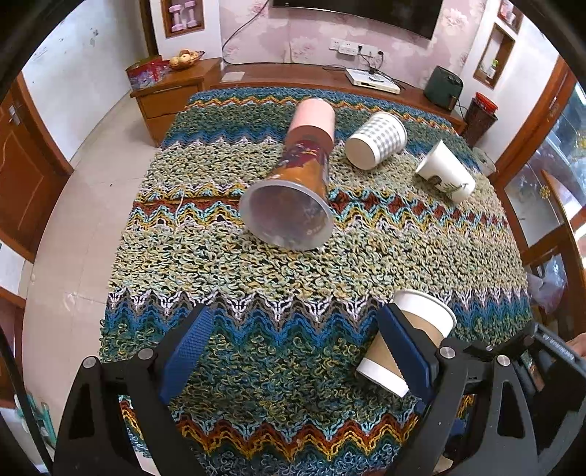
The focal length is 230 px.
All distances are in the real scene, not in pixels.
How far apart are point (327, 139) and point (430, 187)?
0.19 meters

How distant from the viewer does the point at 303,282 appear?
232 millimetres

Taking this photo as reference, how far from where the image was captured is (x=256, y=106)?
378mm

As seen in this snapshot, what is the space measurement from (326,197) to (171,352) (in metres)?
0.18

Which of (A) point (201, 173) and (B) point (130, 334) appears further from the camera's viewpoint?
(A) point (201, 173)

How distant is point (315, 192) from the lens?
192 mm

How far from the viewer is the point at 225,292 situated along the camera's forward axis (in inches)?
8.73

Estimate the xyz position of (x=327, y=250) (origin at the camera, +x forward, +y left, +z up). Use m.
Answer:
(0.250, -0.038, -0.007)

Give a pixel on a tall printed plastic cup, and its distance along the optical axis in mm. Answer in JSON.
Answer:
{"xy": [297, 176], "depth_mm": 193}

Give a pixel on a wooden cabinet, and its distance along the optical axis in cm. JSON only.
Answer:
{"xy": [172, 95], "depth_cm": 93.4}

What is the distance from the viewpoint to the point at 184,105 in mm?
1011

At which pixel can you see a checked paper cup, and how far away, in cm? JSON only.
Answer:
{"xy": [377, 145], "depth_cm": 26.8}

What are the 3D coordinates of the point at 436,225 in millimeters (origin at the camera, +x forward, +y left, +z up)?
(280, -208, 28)

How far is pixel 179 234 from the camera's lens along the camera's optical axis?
0.25m

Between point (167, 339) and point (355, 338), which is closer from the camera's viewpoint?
point (167, 339)

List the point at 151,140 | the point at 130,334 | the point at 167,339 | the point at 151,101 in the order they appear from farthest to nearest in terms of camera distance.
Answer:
1. the point at 151,140
2. the point at 151,101
3. the point at 130,334
4. the point at 167,339

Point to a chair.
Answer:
(564, 227)

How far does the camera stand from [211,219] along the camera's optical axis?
0.861 feet

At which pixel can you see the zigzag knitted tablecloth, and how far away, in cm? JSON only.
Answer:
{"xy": [256, 278], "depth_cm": 23.1}

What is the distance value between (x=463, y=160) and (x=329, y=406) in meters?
0.52

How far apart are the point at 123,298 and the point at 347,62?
5.858 feet

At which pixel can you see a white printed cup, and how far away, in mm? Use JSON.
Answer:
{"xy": [447, 172], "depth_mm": 263}

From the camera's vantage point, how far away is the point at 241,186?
0.28m
